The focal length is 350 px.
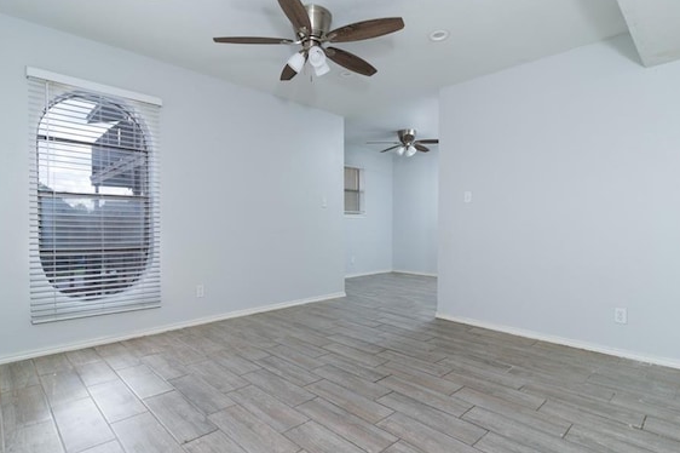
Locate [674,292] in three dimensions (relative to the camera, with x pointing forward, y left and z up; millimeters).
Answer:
(2641, -2465, -493)

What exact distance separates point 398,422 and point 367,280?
4.76 meters

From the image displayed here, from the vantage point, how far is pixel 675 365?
259 cm

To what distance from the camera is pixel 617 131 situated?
2.90 m

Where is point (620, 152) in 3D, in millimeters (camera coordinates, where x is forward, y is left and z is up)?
(2885, -2240, 590)

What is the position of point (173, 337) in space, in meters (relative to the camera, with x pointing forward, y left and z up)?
(3.09, 1.53, -1.02)

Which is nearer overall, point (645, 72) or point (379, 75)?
point (645, 72)

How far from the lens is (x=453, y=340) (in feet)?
10.2

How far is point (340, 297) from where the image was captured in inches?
195

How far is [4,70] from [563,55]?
449 centimetres

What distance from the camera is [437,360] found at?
264cm

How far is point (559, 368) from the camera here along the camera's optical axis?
99.6 inches

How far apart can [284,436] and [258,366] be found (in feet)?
2.95

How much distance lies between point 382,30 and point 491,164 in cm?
192

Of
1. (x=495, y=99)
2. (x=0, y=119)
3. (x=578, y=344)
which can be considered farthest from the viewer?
(x=495, y=99)

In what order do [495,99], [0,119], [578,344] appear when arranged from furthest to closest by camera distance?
[495,99], [578,344], [0,119]

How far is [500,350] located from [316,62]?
8.81ft

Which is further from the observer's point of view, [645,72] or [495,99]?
[495,99]

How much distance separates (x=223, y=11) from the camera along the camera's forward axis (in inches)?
98.4

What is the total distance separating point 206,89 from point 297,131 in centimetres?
122

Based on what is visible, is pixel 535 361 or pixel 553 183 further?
pixel 553 183

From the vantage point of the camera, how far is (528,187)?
3.36 m

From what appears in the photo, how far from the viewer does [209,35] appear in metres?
2.84
